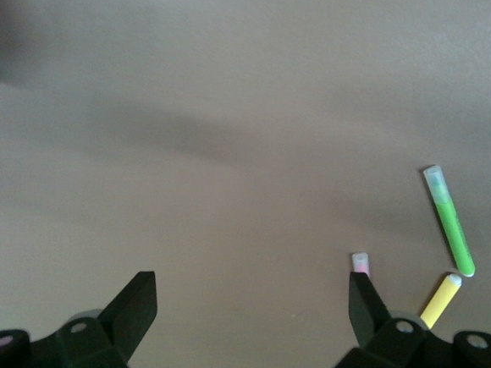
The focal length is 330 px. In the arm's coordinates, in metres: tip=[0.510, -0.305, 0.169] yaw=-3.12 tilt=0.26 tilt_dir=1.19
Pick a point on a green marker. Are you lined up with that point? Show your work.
Green marker: pixel (433, 173)
Spot straight below the gripper: (281, 174)
Error right in the image ≈ 0.144 m
Error up in the image ≈ 0.006 m
Image right, in the arm's axes = (cos(yaw), sin(yaw)) = (cos(-3.12), sin(-3.12)) = (-1.000, -0.022)
Image up, in the arm's axes = (-sin(yaw), cos(yaw)) = (0.022, -1.000)
Move = error right × image right + error up × image up = 0.144 × (-1.000, -0.022) + 0.006 × (0.022, -1.000) = (-0.144, -0.009) m
Target = tip + move = (0.510, -0.305) + (-0.144, -0.009) = (0.366, -0.314) m
Distance to move = √((-0.144)² + (-0.009)²) = 0.144 m
Lined up (within 0.02 m)? 0.144 ≥ 0.02, so no
